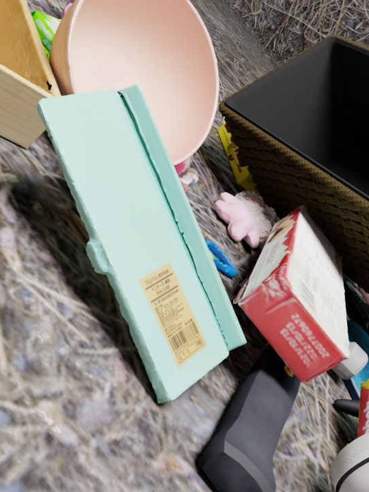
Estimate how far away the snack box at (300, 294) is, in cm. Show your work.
Opposite edges: (263, 246), (348, 356)
Physical size ≈ 12.0 cm
Apparent size = sqrt((348 - 263)^2 + (356 - 246)^2) = 139 px
Focal length ≈ 630 px
Distance = focal length * physical size / apparent size = 630 * 12.0 / 139 = 54.4 cm
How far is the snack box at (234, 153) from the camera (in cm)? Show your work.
Opposite edges: (221, 124), (255, 193)
Physical size ≈ 10.7 cm
Apparent size = sqrt((255 - 221)^2 + (193 - 124)^2) = 77 px
Distance = focal length * physical size / apparent size = 630 * 10.7 / 77 = 87.5 cm
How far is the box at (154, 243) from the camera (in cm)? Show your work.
Opposite edges: (74, 95), (197, 382)
Physical size ≈ 20.2 cm
Apparent size = sqrt((197 - 74)^2 + (382 - 95)^2) = 312 px
Distance = focal length * physical size / apparent size = 630 * 20.2 / 312 = 40.8 cm
